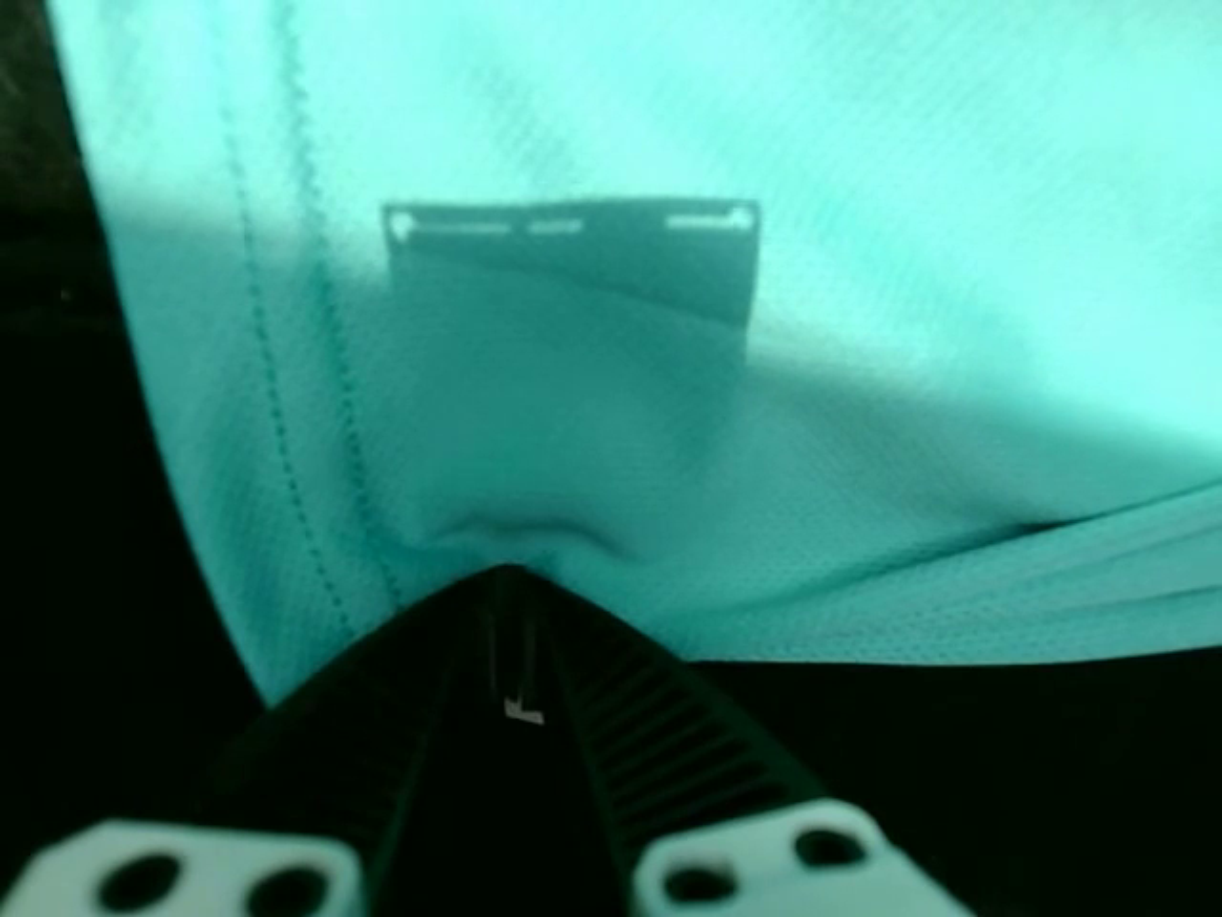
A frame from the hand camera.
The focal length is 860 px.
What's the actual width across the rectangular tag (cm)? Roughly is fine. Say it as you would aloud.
five centimetres
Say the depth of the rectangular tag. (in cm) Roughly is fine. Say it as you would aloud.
eleven centimetres
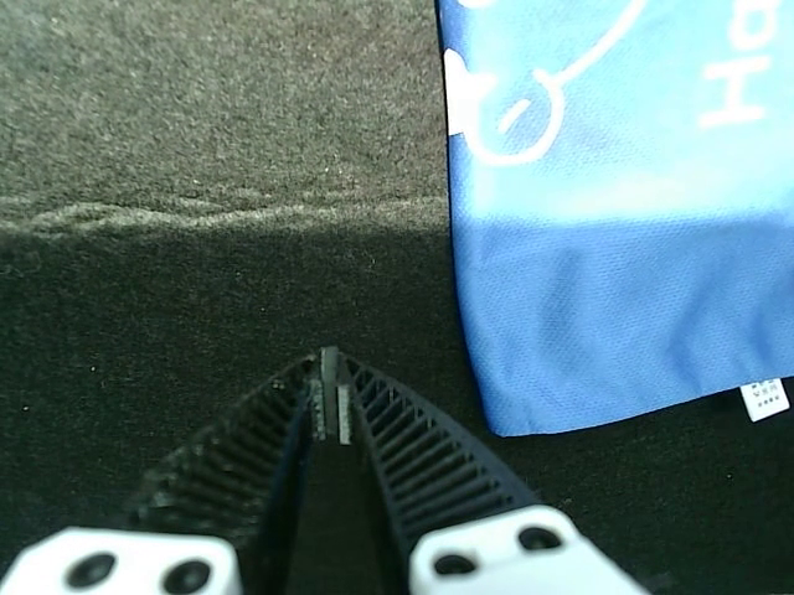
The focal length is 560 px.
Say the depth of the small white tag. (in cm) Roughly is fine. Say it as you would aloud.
twenty-two centimetres
